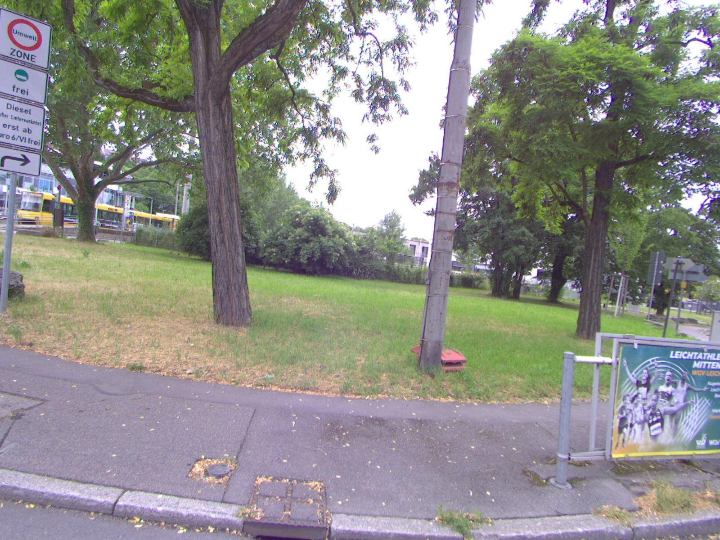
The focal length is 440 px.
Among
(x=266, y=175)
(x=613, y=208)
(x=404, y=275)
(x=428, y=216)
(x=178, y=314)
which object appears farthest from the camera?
(x=404, y=275)

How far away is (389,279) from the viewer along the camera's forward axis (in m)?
30.3

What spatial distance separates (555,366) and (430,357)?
239 cm

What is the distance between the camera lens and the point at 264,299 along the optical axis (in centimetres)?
1072

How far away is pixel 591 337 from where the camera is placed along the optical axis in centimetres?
1113

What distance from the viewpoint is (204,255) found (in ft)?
91.0

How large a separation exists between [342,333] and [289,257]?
1658 cm

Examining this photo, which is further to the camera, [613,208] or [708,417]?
[613,208]

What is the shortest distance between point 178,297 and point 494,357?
21.1 ft

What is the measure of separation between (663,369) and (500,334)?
6.07 meters

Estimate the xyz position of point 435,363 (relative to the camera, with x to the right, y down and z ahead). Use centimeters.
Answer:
(95, 114, 559)

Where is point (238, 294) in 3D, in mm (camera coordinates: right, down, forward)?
(-1947, 384, 7016)

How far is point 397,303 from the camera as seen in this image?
1439 cm

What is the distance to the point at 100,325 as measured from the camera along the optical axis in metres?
6.23

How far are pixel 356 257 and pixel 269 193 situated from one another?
7.09m

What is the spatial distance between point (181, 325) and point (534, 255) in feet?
88.3

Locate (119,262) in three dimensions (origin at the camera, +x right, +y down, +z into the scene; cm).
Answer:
(-852, -25, 1546)

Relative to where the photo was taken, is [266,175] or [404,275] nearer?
[266,175]

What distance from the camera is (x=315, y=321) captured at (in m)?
8.41

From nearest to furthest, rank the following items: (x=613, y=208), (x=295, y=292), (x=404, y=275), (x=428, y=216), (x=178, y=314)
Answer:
1. (x=178, y=314)
2. (x=613, y=208)
3. (x=295, y=292)
4. (x=428, y=216)
5. (x=404, y=275)

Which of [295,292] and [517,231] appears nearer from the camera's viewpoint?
[295,292]

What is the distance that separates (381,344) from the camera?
7357 mm

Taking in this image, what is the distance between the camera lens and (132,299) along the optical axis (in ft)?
26.6
